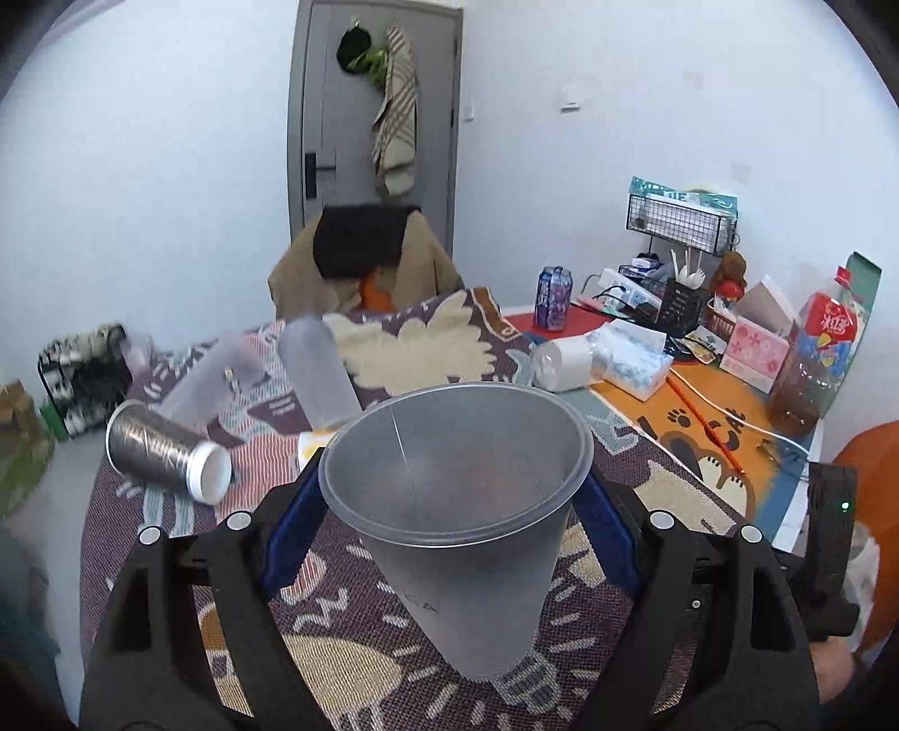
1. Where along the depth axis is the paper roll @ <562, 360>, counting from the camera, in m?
0.424 m.
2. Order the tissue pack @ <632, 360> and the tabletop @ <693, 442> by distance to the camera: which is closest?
The tabletop.
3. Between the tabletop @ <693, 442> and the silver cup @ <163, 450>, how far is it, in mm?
617 mm.
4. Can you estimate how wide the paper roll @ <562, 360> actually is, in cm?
7.7 cm.
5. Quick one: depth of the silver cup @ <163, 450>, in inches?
9.2 in.
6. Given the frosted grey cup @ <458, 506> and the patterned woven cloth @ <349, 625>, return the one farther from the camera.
The patterned woven cloth.
